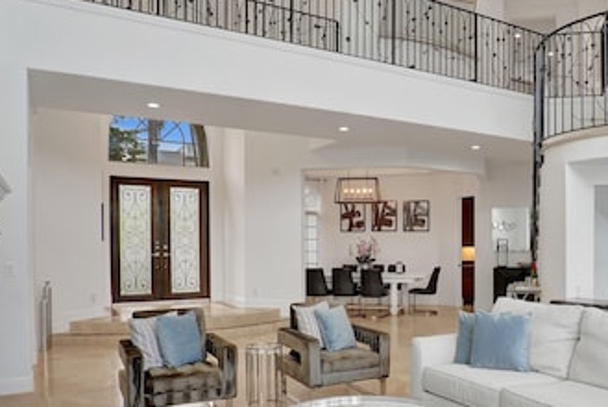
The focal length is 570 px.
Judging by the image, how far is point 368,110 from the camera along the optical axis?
640 centimetres

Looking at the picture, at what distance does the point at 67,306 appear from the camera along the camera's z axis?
29.9ft

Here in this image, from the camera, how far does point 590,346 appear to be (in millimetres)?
3200

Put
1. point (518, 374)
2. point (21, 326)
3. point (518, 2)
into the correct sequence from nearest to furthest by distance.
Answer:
point (518, 374) < point (21, 326) < point (518, 2)

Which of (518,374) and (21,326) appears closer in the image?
(518,374)

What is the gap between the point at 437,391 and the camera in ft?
12.3

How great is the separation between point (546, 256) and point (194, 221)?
6.86 metres

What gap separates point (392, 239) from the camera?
12237 mm

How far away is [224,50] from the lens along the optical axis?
19.2ft

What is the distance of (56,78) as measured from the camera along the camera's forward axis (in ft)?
18.3

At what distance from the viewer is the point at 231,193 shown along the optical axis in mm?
10785

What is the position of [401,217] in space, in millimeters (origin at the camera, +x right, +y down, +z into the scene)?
(2153, 306, 12173)

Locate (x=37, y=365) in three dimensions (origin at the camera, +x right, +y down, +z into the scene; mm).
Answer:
(-2745, 1743, 6646)

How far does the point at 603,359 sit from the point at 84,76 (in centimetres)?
476

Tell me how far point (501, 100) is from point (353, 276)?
5.38 meters

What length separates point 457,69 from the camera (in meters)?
8.72

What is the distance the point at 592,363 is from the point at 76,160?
811 centimetres

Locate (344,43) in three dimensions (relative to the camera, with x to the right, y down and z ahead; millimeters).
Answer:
(611, -2191, 8053)

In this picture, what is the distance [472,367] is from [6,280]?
3940mm

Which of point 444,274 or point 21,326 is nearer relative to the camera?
point 21,326

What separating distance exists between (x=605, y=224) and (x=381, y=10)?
4.44 metres

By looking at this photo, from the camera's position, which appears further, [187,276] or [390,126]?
[187,276]

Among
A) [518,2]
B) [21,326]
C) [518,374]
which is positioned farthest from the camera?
[518,2]
